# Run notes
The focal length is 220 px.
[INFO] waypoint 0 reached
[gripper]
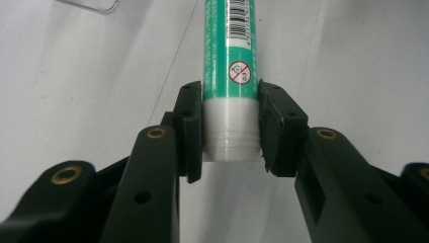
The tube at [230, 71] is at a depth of 8.3cm.
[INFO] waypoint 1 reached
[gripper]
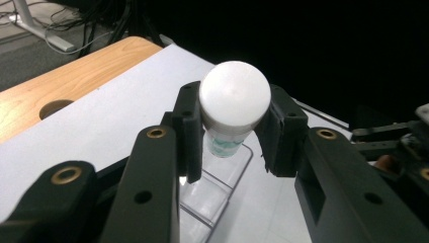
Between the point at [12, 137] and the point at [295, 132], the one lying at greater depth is the point at [12, 137].
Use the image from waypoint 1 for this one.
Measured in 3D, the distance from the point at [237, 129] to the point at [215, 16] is 80.6cm.
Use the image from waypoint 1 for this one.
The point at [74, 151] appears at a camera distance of 25.1cm.
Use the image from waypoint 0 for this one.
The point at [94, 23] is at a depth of 17.3cm.
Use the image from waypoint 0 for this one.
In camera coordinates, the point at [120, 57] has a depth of 16.4cm.
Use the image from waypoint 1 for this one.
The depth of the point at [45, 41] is 140.2cm.
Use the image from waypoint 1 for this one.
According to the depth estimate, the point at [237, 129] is 9.4cm from the camera.
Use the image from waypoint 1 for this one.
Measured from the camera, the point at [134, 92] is 33.8cm away.
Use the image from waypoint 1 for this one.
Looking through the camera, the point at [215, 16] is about 80.1cm away.
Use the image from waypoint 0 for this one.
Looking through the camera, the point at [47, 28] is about 17.4cm away.
